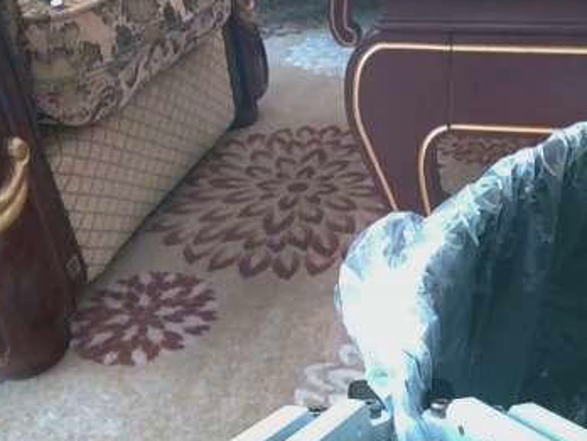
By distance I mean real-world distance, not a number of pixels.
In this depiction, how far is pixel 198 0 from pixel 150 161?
0.282m

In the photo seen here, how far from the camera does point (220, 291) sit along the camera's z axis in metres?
1.071

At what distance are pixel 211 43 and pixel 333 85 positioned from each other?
0.502 m

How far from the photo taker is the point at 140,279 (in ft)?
3.679

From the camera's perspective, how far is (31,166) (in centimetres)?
86.6

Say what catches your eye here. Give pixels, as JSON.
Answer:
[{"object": "translucent liner bag", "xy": [403, 289]}]

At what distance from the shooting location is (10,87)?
83.4cm

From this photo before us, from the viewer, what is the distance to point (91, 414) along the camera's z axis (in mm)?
872

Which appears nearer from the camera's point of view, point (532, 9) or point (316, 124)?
point (532, 9)

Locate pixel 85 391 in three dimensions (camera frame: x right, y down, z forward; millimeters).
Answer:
(-276, 229, 913)

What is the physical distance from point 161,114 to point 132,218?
195mm

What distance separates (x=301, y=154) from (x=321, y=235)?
0.334 meters

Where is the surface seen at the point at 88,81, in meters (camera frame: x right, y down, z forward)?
(-0.270, -0.183, 0.921)

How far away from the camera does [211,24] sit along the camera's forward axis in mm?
1227

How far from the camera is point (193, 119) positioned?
4.369ft

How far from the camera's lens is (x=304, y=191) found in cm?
131.9

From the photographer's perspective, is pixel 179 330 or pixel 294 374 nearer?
pixel 294 374
